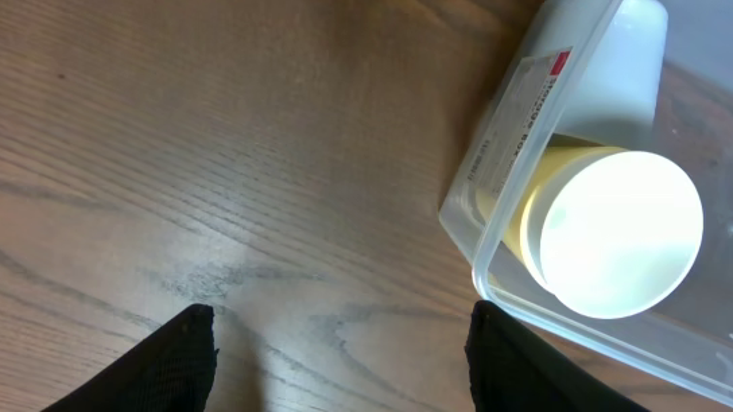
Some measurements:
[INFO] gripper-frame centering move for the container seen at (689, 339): Right by 273 millimetres, then down by 190 millimetres.
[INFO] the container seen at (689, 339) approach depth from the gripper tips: 170 millimetres.
